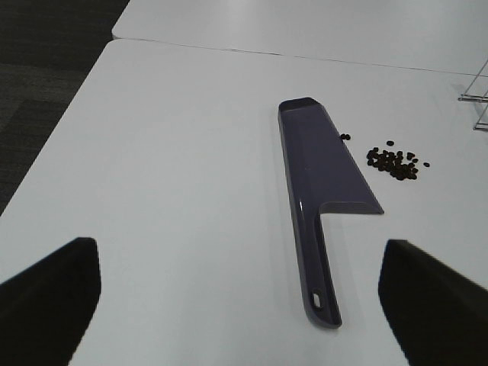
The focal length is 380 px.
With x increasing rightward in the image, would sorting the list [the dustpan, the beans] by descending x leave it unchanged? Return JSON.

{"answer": "no"}

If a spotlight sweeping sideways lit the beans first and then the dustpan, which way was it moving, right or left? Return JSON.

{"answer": "left"}

